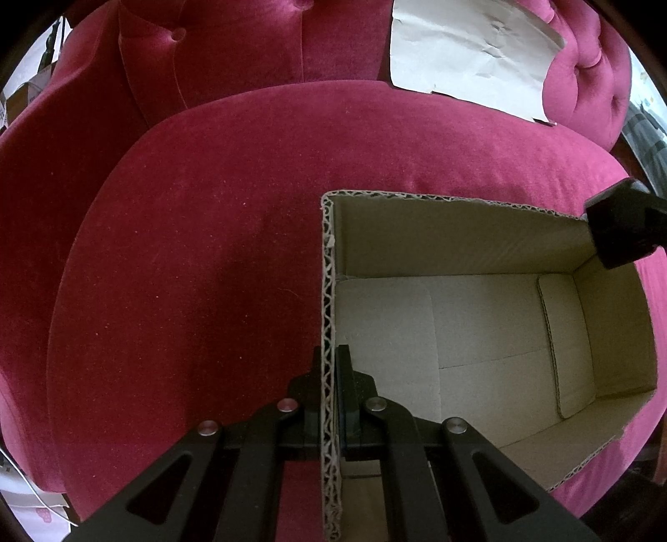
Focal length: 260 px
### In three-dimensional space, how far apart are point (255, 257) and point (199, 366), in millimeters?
74 mm

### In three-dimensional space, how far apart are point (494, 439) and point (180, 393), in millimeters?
185 mm

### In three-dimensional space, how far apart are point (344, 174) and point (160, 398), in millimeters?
199 mm

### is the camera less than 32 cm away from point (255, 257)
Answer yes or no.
yes

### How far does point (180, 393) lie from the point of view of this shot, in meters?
0.121 m

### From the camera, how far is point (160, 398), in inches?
4.7 in

